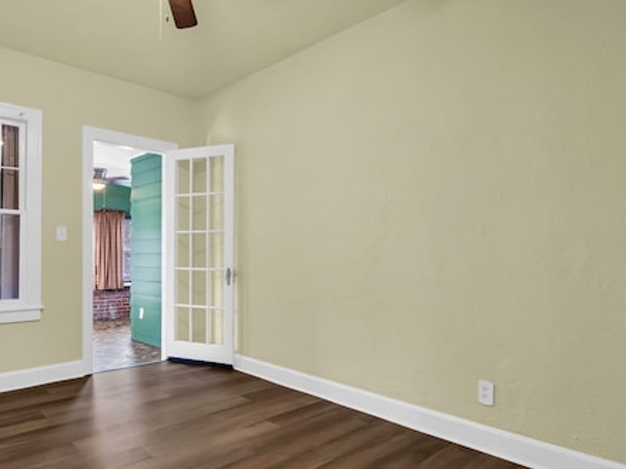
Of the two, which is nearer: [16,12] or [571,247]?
[571,247]

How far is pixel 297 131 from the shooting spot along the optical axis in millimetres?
3618

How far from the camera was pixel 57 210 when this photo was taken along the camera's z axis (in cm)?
349

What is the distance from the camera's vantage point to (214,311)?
4219 millimetres

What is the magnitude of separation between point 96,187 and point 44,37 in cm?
496

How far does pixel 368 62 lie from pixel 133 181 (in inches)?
143

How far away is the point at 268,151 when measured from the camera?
385 centimetres

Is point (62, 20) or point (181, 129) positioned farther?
point (181, 129)

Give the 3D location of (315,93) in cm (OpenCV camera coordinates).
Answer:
(1, -111, 349)

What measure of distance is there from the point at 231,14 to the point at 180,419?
8.96 feet

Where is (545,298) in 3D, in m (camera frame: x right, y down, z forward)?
(1.16, 0.33, 2.39)

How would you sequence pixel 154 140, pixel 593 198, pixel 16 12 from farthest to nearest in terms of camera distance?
1. pixel 154 140
2. pixel 16 12
3. pixel 593 198

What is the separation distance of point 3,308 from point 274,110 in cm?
275

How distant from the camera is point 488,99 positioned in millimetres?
2608

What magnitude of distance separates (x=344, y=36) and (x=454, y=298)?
2018 mm

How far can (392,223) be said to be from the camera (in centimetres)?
299

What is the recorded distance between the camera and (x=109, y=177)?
766cm

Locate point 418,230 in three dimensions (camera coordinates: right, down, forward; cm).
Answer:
(65, -3, 287)

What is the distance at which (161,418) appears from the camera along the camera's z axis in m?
2.76

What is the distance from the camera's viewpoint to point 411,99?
2.92 metres

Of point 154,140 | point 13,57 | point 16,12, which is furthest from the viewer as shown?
point 154,140

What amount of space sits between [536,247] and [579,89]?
2.59ft

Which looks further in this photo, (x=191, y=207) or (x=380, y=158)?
(x=191, y=207)
